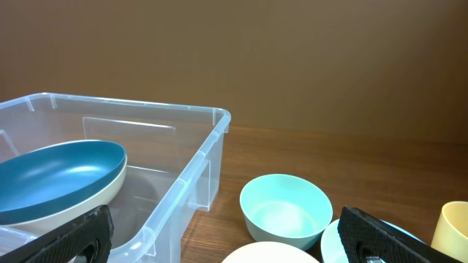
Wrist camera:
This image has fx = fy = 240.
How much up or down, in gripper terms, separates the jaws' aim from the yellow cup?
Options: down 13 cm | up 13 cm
down 13 cm

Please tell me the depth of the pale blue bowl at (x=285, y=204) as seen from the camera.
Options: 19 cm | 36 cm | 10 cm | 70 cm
36 cm

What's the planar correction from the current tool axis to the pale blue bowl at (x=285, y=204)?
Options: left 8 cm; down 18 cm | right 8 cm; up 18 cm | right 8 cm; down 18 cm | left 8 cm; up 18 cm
right 8 cm; down 18 cm

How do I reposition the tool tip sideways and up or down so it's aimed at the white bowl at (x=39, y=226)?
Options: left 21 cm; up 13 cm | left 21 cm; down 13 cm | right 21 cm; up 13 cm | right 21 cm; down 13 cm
left 21 cm; down 13 cm

